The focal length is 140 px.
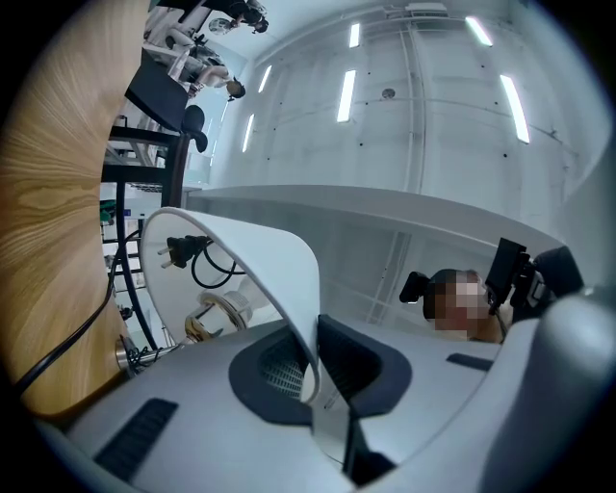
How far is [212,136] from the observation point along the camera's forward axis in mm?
3705

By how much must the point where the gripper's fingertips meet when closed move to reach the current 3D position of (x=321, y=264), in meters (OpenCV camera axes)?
(0.269, 0.359, 3.021)

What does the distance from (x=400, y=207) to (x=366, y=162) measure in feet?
6.443

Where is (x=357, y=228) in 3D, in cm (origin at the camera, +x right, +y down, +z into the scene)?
(88.6, -30.7, 258.2)

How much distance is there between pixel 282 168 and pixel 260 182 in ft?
3.341

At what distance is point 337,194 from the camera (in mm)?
1313

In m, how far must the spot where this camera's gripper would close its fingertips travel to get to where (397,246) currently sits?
2.400

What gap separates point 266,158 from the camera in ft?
13.580

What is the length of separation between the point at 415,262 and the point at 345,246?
1.268 m

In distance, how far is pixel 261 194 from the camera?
201.4 centimetres

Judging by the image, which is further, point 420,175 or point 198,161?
point 198,161

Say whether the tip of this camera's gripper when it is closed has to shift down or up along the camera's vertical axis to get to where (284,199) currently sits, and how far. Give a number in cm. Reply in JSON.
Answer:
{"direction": "up", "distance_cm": 61.8}

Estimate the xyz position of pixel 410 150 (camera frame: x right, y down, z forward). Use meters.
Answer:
(1.615, -1.513, 1.803)

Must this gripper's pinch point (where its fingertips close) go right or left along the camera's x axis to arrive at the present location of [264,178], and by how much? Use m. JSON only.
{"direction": "left", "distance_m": 1.426}

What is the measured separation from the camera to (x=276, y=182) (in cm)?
392.6

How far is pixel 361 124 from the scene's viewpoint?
236.0cm

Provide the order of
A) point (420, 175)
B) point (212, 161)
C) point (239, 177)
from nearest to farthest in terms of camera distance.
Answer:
point (420, 175)
point (212, 161)
point (239, 177)

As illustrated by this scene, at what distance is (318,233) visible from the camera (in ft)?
10.271

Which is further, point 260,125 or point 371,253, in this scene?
point 260,125

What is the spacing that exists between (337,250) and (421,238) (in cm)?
151.4

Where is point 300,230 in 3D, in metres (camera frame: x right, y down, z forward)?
(-0.199, -0.350, 3.420)

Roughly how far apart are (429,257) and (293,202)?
216.2 cm

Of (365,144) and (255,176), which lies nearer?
(365,144)

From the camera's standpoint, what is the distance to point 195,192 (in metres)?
4.650

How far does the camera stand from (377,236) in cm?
235.2

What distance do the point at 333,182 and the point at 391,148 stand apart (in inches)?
50.99

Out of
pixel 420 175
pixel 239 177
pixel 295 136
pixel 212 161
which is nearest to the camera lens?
pixel 420 175
